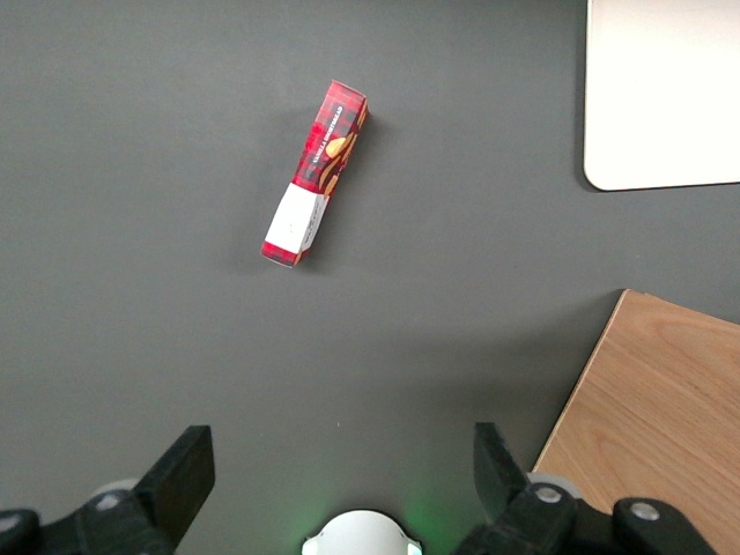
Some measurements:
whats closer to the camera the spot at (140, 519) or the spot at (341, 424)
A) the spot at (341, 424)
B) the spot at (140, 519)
B
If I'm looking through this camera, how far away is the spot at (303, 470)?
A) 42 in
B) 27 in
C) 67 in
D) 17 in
B
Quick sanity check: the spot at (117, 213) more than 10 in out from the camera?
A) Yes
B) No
A
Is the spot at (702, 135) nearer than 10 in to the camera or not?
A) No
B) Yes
A
